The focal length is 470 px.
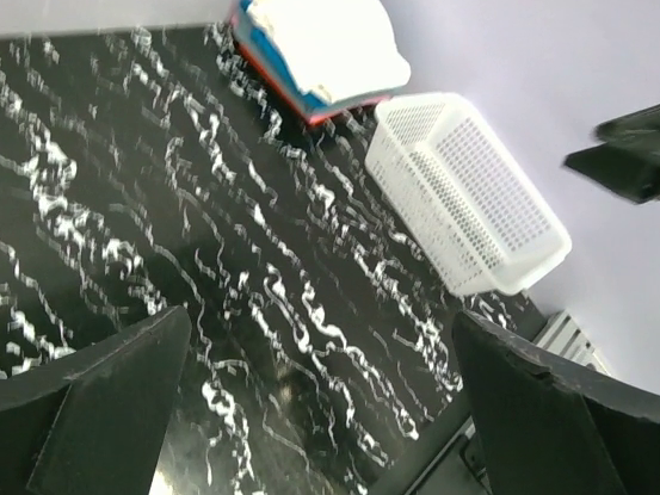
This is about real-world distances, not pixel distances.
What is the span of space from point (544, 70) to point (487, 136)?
13.3 centimetres

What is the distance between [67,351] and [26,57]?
1.256ft

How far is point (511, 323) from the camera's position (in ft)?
2.56

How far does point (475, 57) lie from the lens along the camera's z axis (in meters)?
0.83

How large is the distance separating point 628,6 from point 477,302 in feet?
1.56

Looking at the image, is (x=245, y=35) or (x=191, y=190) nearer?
(x=191, y=190)

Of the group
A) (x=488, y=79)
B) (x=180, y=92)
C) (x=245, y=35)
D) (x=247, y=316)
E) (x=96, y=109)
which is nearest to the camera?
(x=247, y=316)

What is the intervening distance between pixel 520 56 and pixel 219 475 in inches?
30.03

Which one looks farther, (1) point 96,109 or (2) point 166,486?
(1) point 96,109

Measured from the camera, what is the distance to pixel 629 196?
438mm

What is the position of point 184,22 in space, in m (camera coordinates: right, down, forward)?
(-0.230, -0.356, 0.738)

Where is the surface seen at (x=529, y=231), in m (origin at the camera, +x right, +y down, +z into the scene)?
(0.350, -0.027, 0.819)

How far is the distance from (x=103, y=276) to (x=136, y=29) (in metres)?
0.41

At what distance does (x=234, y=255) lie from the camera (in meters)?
0.58

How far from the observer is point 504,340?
0.11 meters

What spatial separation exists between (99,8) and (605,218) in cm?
83.1

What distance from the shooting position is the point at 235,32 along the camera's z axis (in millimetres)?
776

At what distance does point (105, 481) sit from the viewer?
0.09 metres

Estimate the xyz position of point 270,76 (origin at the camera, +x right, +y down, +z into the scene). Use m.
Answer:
(-0.097, -0.277, 0.761)

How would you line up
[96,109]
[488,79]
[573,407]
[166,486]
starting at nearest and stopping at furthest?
[573,407] < [166,486] < [96,109] < [488,79]

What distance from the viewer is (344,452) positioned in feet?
1.73

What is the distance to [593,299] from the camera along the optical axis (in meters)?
0.84

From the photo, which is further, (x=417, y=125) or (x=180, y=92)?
(x=417, y=125)
